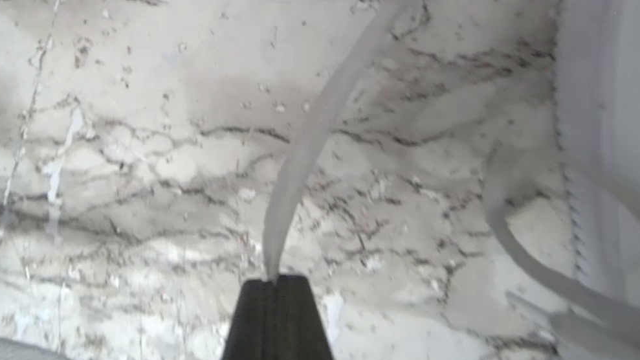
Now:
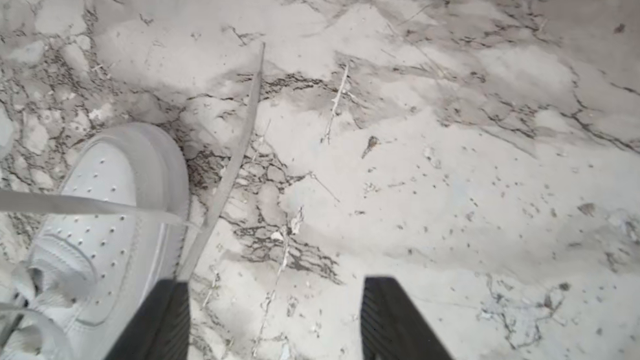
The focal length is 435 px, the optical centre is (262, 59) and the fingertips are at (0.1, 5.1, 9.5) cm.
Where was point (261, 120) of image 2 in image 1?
out of view
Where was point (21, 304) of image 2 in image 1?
out of view
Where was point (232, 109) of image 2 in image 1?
out of view
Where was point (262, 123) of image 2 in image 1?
out of view
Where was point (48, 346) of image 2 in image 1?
out of view
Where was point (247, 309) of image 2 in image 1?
[6, 72]
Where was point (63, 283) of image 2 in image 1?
out of view
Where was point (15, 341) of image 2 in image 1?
out of view
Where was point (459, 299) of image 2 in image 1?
out of view
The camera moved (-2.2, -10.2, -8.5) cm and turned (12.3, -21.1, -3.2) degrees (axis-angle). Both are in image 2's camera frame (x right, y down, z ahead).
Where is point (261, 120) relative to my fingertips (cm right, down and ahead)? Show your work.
Match in image 1: out of view, so can't triangulate
Depth by eye ≈ 28.2 cm
Right of the camera ≈ -0.1 cm
Down from the camera ≈ 3.7 cm
Offset = (right, down, depth) - fingertips = (-0.1, 3.7, 28.2) - (0.1, 5.1, 9.5) = (-0.2, -1.4, 18.7) cm
Between the fingers? no
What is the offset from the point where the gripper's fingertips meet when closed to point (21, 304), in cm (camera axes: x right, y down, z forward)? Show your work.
Match in image 1: out of view, so can't triangulate
Depth by eye ≈ 22.5 cm
Right of the camera ≈ -12.5 cm
Down from the camera ≈ 11.9 cm
Offset = (right, down, depth) - fingertips = (-12.5, 11.9, 22.5) - (0.1, 5.1, 9.5) = (-12.6, 6.8, 13.0) cm
Between the fingers? no
